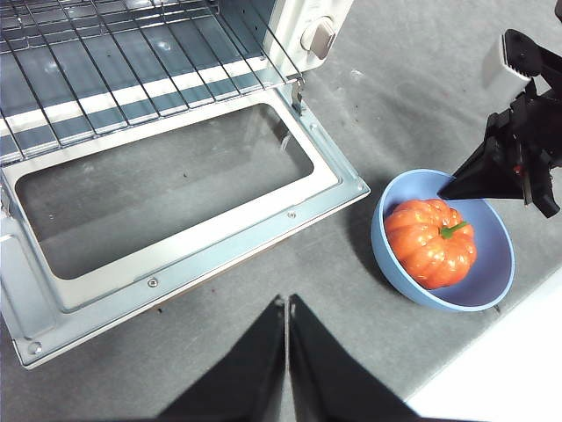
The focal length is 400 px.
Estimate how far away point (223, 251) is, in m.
0.30
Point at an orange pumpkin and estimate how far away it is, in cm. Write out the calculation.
Position in the image: (430, 237)
Endpoints: (398, 205), (464, 276)
Size in the image = √((464 − 398)² + (276 − 205)²) = 97 px
True size ≈ 8.2 cm
Distance = focal length × true size / size in the image = 400 × 8.2 / 97 = 33.8 cm
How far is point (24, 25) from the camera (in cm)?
35.9
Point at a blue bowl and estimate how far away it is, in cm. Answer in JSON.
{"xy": [485, 286], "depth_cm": 35.7}
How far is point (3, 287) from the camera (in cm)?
24.1
